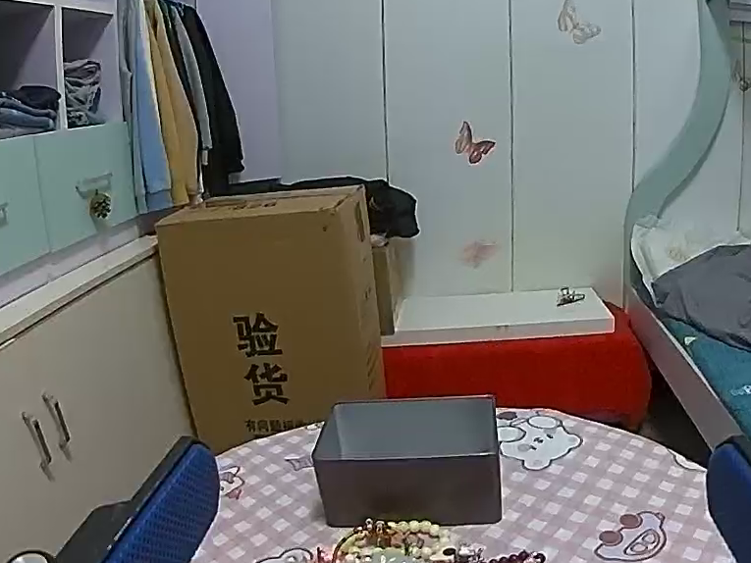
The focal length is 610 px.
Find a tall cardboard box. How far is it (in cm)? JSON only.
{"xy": [270, 294], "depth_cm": 125.9}
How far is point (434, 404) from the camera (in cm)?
52.2
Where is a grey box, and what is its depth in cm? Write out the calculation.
Location: (374, 481)
Endpoints: (314, 467), (500, 459)
Apparent span = √((500 − 314)² + (467 − 459)²) = 186 px
True span ≈ 14.1 cm
Distance from the camera = focal length × true span ÷ apparent span = 610 × 14.1 ÷ 186 = 46.2 cm
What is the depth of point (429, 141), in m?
1.880
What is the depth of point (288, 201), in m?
1.328
